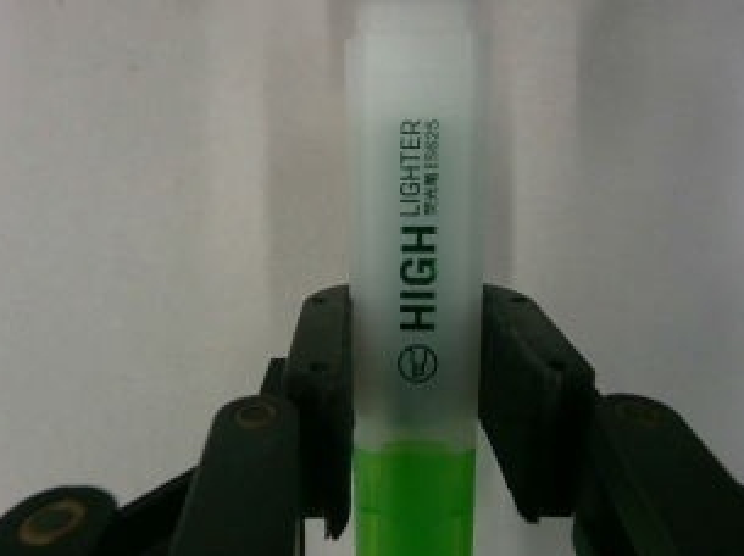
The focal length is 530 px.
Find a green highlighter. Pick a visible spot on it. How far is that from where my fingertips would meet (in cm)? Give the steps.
Where the fingertips would meet: pixel (415, 328), depth ≈ 11.4 cm
Green highlighter: pixel (415, 64), depth ≈ 7.7 cm
Forward = object depth − fingertip depth = 7.7 − 11.4 = -3.7 cm
Right of the fingertips ≈ -0.3 cm
Down from the fingertips ≈ -4.1 cm
Straight-line distance = √(forward² + right² + down²) = √((-3.7)² + (-0.3)² + (-4.1)²) = 5.5 cm
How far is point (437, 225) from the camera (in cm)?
8.1
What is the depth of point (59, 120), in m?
0.15
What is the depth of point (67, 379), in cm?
15.0
